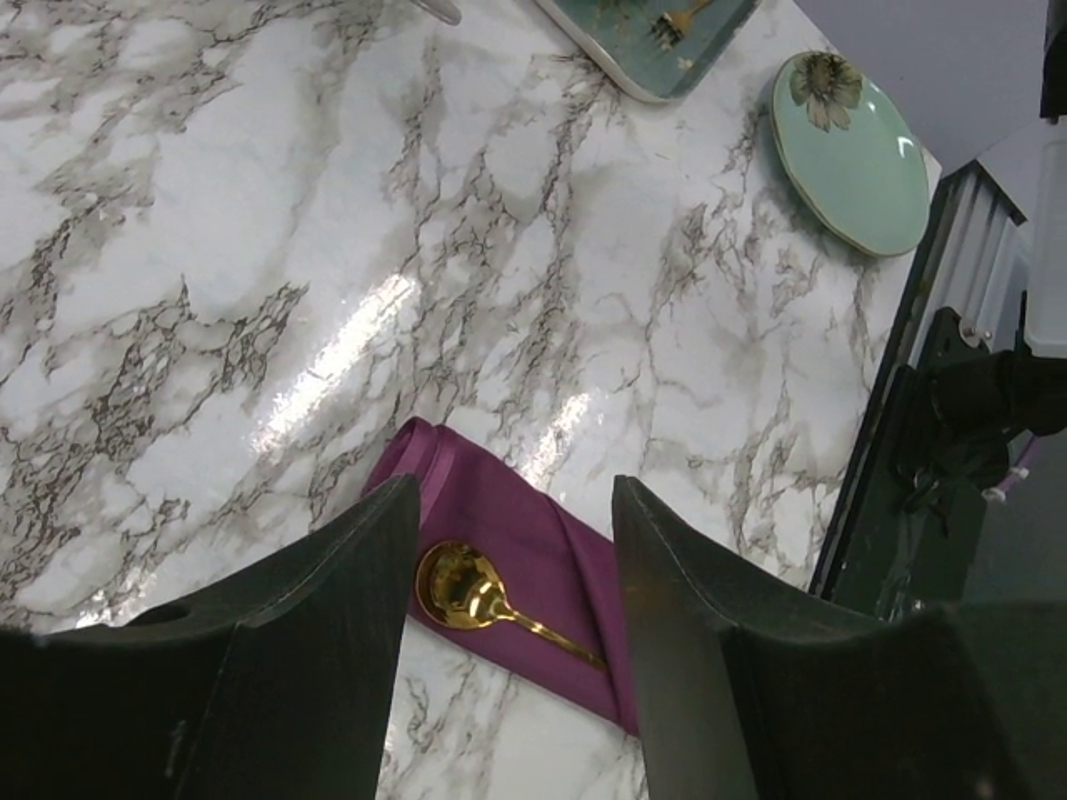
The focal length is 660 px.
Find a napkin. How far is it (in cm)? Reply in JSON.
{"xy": [554, 562], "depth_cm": 35.2}
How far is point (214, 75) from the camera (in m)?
0.347
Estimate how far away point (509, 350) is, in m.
0.389
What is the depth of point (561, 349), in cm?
40.5
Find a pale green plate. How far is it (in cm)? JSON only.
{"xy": [851, 150], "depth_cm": 58.9}
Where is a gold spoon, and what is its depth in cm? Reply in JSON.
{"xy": [460, 592], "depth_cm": 31.2}
